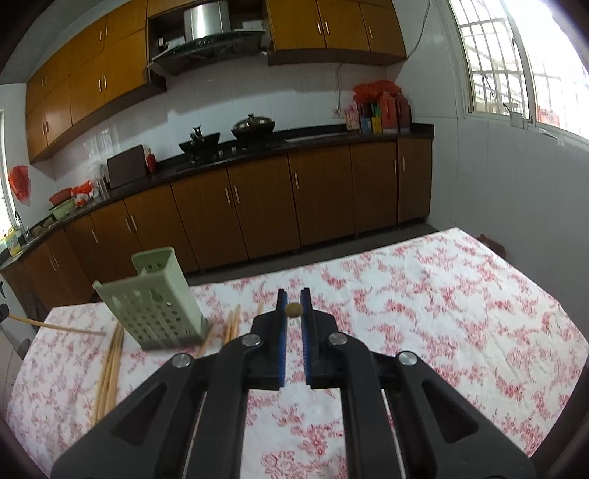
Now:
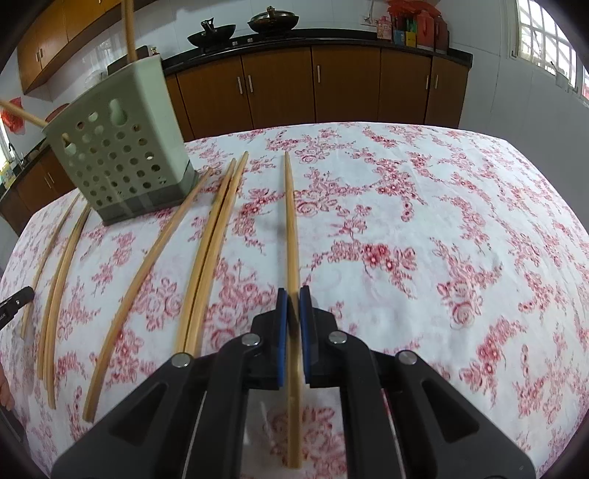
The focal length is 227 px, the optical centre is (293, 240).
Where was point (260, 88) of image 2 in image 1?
[246, 198]
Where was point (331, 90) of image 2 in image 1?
[309, 194]
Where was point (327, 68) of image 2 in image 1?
[303, 173]
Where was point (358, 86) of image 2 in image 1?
[333, 185]
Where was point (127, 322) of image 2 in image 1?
hidden
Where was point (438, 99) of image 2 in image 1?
[407, 179]
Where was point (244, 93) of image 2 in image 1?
[232, 203]
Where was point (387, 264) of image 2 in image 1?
hidden
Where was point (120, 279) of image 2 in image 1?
hidden
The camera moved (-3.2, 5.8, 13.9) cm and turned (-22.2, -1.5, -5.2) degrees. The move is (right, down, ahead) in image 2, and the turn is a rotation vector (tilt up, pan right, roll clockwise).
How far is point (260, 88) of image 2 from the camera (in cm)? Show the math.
Same point in image 1: (246, 198)
Lens distortion: too large to triangulate
Estimated depth ≈ 106.5 cm
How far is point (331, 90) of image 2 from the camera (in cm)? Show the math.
Same point in image 1: (309, 194)
Lens distortion: too large to triangulate
Estimated depth ≈ 111.3 cm
